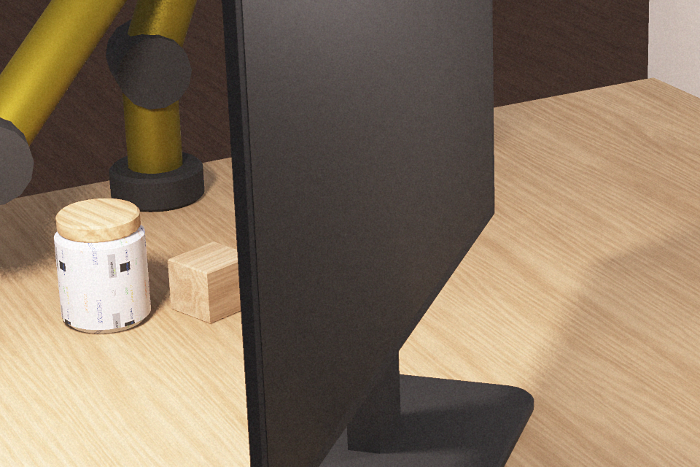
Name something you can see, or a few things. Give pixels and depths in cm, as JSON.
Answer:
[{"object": "block", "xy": [205, 282], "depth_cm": 176.7}]

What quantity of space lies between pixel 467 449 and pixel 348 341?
7.21 inches

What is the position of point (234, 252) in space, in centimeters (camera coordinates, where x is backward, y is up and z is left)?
(-180.3, -1.7, 10.1)

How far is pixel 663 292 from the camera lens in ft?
5.933

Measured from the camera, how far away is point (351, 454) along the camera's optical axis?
60.02 inches

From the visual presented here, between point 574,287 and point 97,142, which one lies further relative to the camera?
point 97,142

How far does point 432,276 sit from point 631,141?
0.661 m

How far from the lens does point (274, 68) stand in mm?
1207

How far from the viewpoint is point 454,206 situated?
1637 millimetres

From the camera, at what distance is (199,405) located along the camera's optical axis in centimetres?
163.3

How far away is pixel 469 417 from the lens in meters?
1.574

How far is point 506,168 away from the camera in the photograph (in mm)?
2126

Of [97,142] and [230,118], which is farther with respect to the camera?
[97,142]

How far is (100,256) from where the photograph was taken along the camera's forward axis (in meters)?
1.739

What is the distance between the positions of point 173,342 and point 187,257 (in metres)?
0.087

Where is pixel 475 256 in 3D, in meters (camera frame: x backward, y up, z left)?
(-1.904, -0.021, -0.116)

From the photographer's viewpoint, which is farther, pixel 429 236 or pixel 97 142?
pixel 97 142

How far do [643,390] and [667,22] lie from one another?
81.9cm
